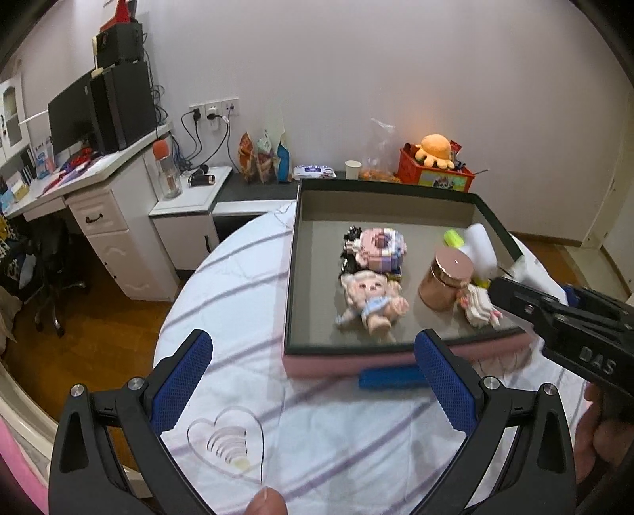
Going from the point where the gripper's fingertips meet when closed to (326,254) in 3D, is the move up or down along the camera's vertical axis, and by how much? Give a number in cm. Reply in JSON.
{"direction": "up", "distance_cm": 4.2}

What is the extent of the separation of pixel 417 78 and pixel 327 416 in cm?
123.5

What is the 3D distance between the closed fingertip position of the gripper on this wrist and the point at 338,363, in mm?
58

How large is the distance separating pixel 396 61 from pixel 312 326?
113.9 centimetres

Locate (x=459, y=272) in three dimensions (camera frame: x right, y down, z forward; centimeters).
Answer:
(14.2, 1.1, 20.3)

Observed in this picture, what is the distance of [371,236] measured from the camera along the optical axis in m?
0.263

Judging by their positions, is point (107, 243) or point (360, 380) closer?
point (360, 380)

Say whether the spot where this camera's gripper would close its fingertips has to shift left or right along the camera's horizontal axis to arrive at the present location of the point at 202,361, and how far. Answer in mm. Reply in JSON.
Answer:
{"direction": "left", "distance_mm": 49}

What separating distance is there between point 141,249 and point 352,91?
112.6cm

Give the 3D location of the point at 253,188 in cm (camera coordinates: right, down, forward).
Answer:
(-25.4, -31.8, 102.7)

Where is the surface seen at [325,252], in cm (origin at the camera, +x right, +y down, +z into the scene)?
(1.6, -0.9, 29.4)

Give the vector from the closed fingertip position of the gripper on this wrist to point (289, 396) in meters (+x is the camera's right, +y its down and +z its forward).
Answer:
(-0.018, 0.077, 0.048)

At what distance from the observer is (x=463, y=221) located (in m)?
0.339

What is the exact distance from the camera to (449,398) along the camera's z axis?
70mm

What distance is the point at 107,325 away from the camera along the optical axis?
0.950 metres

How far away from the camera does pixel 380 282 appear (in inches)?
8.49

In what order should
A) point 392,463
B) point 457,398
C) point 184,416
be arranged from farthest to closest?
point 184,416 → point 392,463 → point 457,398

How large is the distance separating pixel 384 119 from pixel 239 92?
0.675 meters

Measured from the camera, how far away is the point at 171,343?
205 millimetres

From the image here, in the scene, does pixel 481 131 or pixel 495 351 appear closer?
pixel 495 351

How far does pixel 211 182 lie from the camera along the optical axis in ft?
3.203

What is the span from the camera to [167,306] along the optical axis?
1.074 meters

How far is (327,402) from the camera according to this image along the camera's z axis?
0.576ft

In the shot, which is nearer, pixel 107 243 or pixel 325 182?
pixel 325 182

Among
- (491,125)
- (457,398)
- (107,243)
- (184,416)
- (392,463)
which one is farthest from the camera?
(491,125)

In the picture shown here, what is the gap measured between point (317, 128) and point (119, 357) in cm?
145.3

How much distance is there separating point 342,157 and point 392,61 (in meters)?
0.543
